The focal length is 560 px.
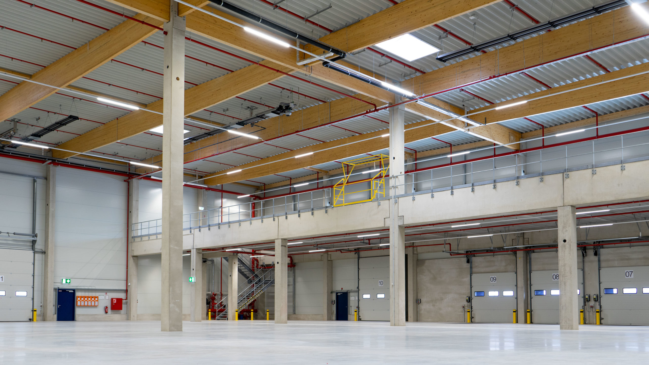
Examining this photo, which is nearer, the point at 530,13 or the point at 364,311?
the point at 530,13

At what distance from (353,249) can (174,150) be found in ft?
94.5

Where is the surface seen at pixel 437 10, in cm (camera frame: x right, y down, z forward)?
(429, -649, 2120)

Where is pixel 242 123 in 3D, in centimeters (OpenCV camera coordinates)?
(-497, -358, 3425)

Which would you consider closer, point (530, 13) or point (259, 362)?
point (259, 362)

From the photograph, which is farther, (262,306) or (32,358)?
(262,306)

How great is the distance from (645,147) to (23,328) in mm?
35370

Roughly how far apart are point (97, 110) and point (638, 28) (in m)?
30.5

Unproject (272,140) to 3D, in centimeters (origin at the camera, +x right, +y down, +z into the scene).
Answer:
(-376, -308, 4091)

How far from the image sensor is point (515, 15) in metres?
23.9

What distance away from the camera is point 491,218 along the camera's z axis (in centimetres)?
2977

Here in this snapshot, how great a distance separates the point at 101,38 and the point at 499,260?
30.2m

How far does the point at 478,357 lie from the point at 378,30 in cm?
1687

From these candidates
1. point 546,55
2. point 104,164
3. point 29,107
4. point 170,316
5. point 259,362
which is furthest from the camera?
point 104,164

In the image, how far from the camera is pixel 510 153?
40625mm

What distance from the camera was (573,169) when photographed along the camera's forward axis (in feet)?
78.2

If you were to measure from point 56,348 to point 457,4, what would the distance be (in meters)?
17.0

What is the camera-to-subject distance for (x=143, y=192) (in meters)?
49.3

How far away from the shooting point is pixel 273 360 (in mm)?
9008

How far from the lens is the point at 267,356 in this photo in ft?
31.8

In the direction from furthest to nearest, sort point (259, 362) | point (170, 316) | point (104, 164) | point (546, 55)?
point (104, 164), point (546, 55), point (170, 316), point (259, 362)

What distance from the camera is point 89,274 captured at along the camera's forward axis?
147ft

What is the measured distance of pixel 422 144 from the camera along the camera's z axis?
43.3 meters
